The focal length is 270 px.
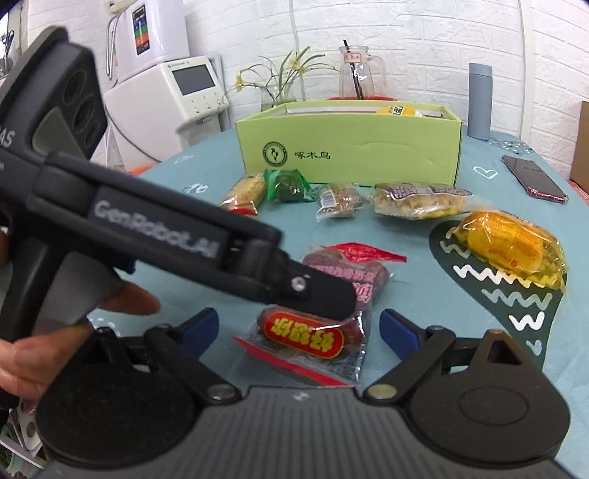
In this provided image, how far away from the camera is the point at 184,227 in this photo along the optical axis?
67 millimetres

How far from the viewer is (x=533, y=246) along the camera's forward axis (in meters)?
0.160

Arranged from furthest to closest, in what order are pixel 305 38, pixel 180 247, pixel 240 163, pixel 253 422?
pixel 305 38 → pixel 240 163 → pixel 180 247 → pixel 253 422

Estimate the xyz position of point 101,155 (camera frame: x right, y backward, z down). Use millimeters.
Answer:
(-877, -899, -388)

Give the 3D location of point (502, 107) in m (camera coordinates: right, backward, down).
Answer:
(0.559, -0.549, -0.390)

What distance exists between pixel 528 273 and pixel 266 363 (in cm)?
21.6

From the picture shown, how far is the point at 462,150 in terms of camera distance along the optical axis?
444 millimetres

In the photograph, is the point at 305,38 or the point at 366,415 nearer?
the point at 366,415

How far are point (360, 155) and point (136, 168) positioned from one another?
924 millimetres

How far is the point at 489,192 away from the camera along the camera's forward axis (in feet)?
0.974

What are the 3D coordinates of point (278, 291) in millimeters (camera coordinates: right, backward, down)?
(-9, -96, 16)

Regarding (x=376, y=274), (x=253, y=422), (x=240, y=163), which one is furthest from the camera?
(x=240, y=163)

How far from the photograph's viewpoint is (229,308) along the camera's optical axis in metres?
0.197

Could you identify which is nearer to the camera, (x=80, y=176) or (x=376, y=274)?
(x=80, y=176)

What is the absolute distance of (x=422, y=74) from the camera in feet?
1.984

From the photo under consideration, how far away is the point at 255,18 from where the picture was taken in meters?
0.656

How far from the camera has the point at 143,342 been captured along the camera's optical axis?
7.7 centimetres

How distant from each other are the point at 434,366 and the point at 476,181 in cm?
35.6

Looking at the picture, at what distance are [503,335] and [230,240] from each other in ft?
0.314

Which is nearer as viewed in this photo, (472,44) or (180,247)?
(180,247)

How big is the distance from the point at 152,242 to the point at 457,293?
19.7cm

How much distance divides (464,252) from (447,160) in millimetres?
120

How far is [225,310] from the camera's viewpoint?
0.196m
